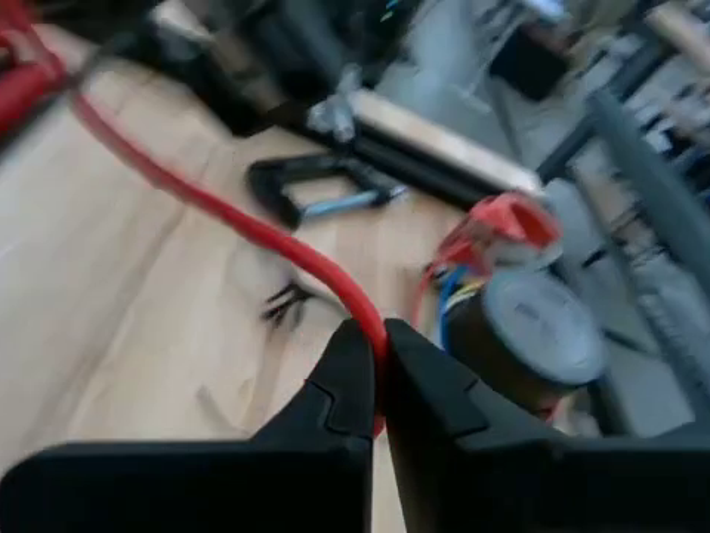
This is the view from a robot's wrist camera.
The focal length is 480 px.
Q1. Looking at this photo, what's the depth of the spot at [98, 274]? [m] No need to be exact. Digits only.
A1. 0.31

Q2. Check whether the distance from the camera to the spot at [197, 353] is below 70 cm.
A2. Yes.

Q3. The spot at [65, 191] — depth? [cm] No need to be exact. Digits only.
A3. 34

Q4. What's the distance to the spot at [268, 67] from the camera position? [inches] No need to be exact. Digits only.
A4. 6

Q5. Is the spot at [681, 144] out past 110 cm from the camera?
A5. Yes.

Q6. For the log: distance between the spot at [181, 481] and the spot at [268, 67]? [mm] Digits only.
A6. 155

